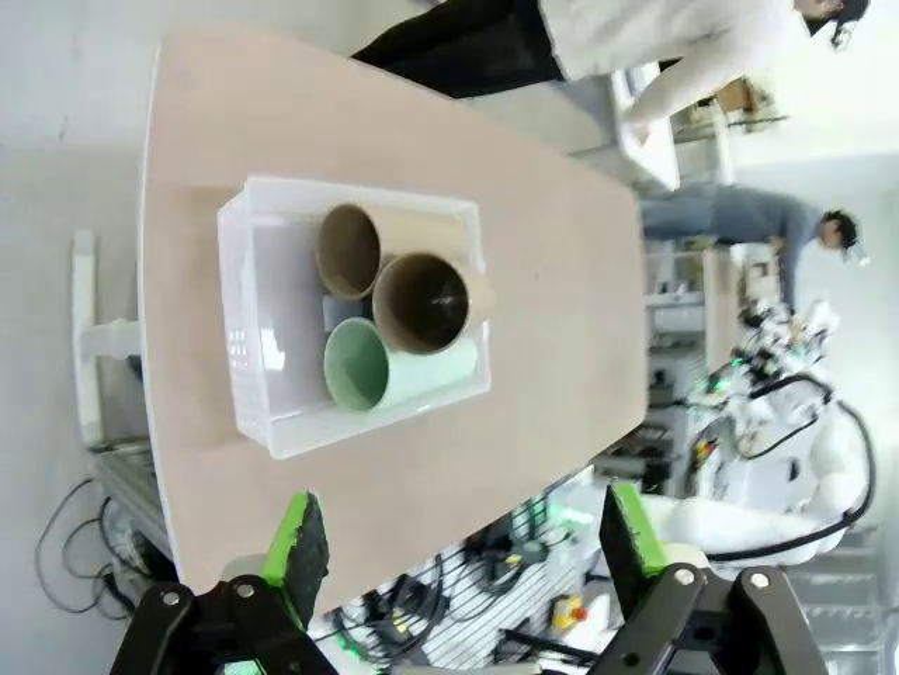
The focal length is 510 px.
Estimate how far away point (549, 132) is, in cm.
227.1
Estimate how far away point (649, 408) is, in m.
2.65
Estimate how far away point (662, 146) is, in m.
1.53
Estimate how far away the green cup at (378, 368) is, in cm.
52.2
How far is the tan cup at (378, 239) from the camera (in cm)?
50.6
